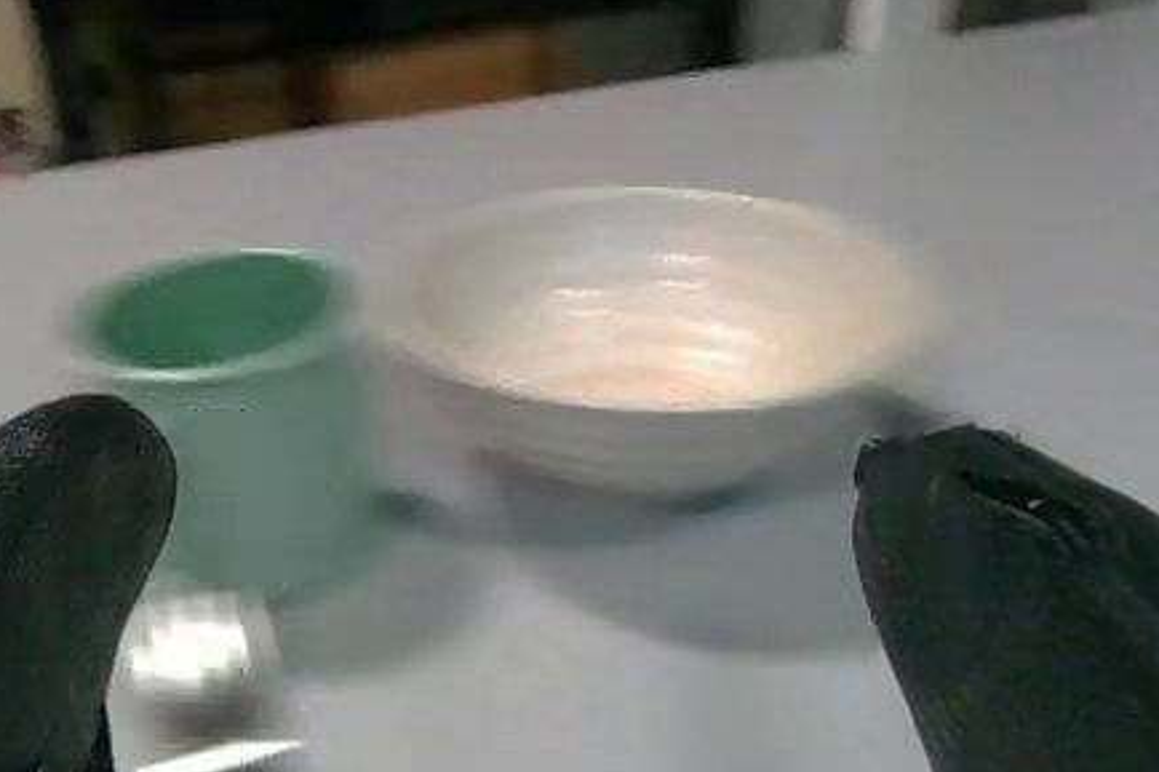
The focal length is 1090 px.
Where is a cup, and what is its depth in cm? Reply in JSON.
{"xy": [265, 380], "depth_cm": 28.0}
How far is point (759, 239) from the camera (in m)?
0.390
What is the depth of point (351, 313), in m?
0.307
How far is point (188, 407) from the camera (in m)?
0.281
